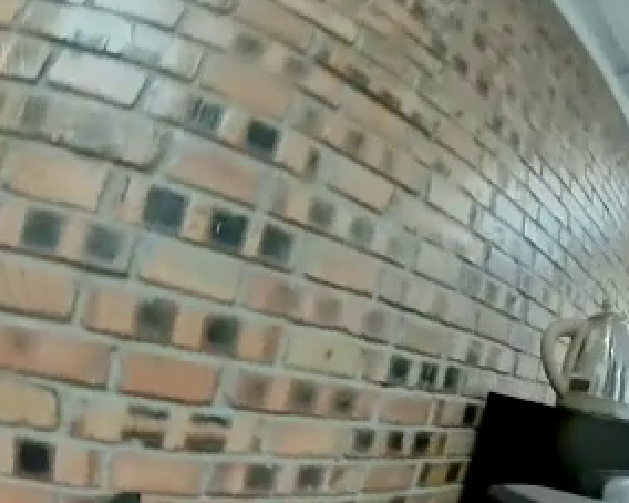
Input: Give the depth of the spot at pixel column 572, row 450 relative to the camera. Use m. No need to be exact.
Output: Approx. 0.39 m.
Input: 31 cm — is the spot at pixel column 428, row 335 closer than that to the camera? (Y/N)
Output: N.
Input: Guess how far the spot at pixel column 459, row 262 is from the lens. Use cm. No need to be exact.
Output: Approx. 58 cm.
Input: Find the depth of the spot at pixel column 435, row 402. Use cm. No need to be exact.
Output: Approx. 52 cm.
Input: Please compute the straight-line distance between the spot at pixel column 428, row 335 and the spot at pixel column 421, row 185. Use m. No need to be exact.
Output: Approx. 0.25 m.
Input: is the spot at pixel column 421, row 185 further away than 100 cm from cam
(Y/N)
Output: N.
